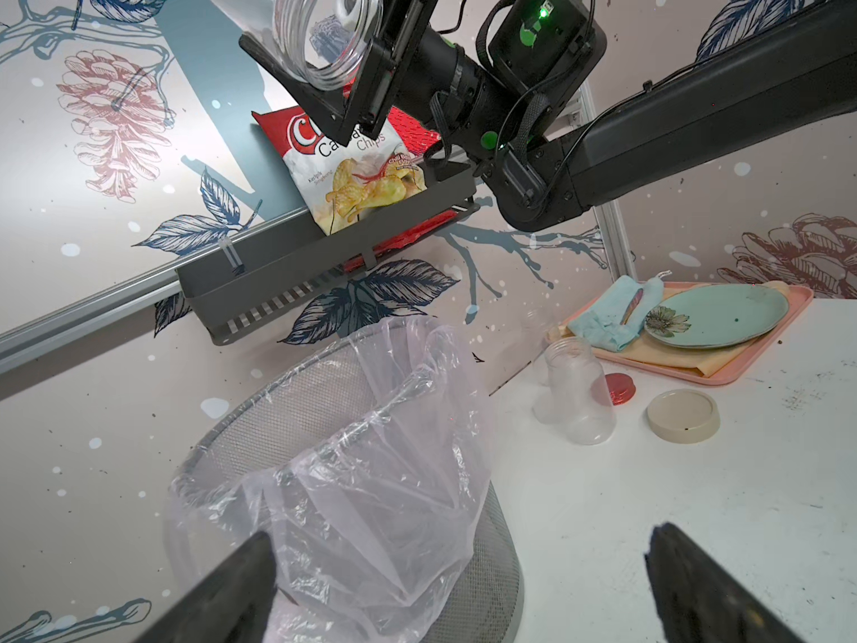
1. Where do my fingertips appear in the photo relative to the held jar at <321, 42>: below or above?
below
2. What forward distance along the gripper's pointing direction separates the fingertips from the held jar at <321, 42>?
25.6 centimeters
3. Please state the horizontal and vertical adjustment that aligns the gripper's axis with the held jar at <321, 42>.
9.2 centimeters to the left, 13.6 centimeters up
